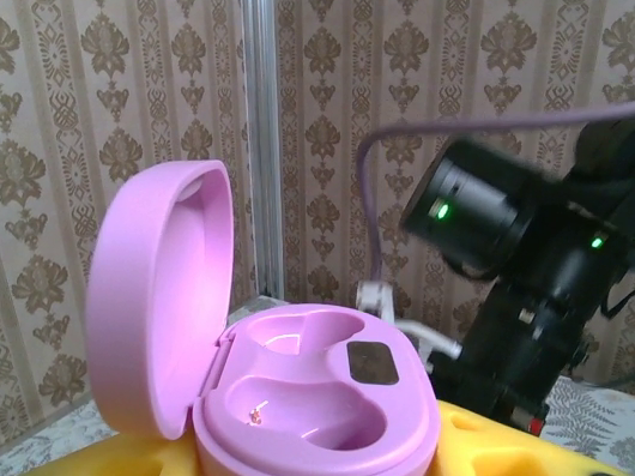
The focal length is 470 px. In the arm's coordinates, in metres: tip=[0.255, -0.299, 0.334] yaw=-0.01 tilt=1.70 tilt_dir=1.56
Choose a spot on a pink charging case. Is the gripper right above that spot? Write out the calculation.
Pink charging case: at (320, 417)
Going straight down, the gripper lands at: (314, 427)
Gap right in the picture ≈ 0.001 m
Gap up in the picture ≈ -0.014 m (measured in the arm's xy plane; from this camera angle, the point appears above the landing spot)
Picture right, in the arm's axes = (cos(yaw), sin(yaw)) = (cos(-0.01), sin(-0.01)) = (1.000, -0.010)
Picture up, in the arm's axes = (-sin(yaw), cos(yaw)) = (0.010, 1.000)
Move = gap right * picture right + gap up * picture up = 0.001 * (1.000, -0.010) + (-0.014) * (0.010, 1.000) = (0.001, -0.014) m
Goal = tip + move = (0.255, -0.299) + (0.001, -0.014) = (0.256, -0.313) m
Distance to move = sqrt(0.001^2 + (-0.014)^2) = 0.014 m
Lined up (within 0.02 m)? 0.014 < 0.02, so yes
